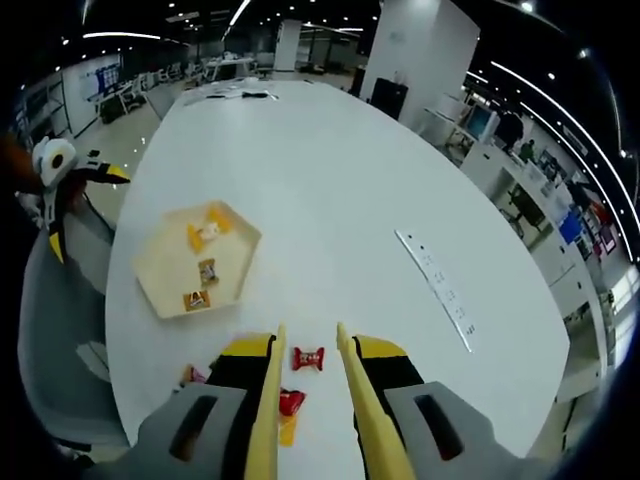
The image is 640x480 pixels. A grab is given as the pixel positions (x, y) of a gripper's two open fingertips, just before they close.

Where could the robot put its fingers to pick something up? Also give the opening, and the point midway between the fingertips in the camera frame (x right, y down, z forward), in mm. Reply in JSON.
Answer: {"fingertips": [[284, 361], [332, 365]], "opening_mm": 63, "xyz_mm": [-10, 154, 241]}

